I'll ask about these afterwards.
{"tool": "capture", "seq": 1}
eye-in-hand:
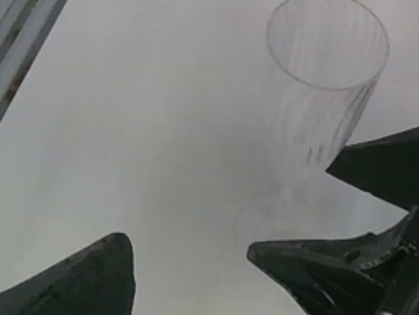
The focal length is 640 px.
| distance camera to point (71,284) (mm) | 120 |
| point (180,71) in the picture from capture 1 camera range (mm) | 518 |
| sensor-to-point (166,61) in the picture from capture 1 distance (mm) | 524 |
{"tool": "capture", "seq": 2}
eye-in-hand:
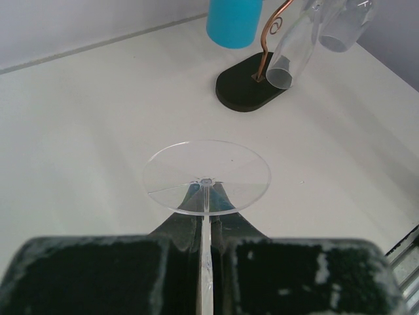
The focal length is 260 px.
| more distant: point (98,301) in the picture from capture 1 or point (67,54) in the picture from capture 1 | point (67,54) in the picture from capture 1 |
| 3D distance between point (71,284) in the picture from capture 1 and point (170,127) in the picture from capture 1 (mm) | 375 |
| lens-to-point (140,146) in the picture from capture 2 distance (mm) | 490 |
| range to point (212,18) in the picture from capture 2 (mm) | 377 |
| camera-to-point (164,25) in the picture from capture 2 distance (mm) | 686 |
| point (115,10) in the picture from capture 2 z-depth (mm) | 603 |
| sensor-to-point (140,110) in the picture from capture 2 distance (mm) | 532 |
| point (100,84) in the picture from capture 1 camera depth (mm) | 512 |
